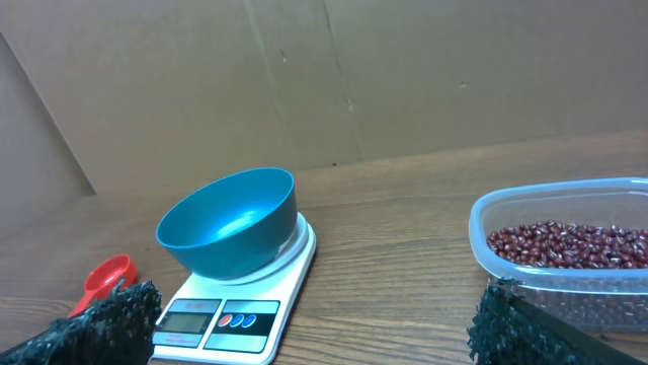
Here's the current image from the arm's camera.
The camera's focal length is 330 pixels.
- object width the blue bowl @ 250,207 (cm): 13.7
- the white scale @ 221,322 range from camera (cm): 33.4
